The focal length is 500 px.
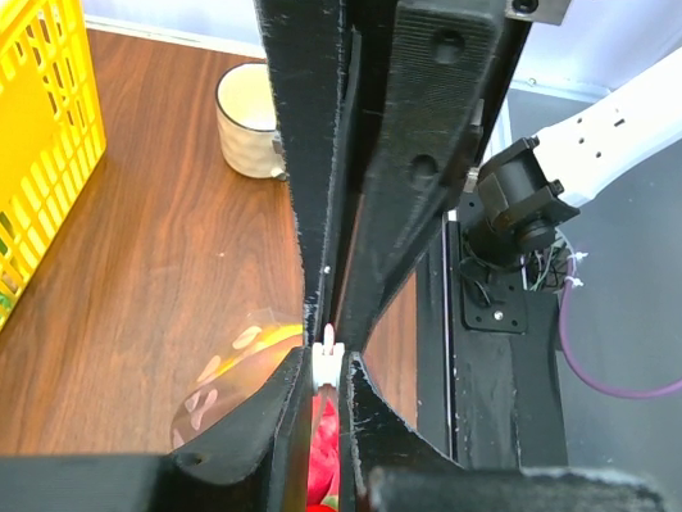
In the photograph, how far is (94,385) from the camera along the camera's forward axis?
1.426 feet

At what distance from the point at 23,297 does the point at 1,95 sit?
0.202 metres

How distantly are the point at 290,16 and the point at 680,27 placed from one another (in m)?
0.702

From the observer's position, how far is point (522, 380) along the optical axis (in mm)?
494

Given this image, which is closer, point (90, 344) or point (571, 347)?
point (90, 344)

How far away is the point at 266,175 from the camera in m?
0.549

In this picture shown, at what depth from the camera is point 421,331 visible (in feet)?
1.671

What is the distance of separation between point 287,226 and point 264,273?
61mm

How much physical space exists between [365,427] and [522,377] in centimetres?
45.0

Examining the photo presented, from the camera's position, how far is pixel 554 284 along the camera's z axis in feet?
1.800

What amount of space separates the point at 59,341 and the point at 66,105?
204 millimetres

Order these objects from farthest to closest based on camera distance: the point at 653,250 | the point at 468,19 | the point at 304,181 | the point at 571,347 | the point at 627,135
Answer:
1. the point at 653,250
2. the point at 571,347
3. the point at 627,135
4. the point at 304,181
5. the point at 468,19

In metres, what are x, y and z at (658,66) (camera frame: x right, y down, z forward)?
(0.241, -0.144, 0.375)

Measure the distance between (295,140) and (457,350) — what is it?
1.342ft

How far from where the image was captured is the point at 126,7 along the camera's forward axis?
0.659 metres

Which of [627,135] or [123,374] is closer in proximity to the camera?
[627,135]

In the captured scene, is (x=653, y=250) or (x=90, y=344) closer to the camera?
(x=90, y=344)

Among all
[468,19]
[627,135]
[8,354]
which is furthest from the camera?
[8,354]

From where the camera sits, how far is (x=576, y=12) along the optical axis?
613mm

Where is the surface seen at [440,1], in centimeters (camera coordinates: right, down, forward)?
(2.1, -5.3, 10.5)

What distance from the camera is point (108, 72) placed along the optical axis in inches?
23.25

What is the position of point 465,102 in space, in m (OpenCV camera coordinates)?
(0.029, -0.036, 0.116)

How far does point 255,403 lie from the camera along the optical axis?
0.102 metres
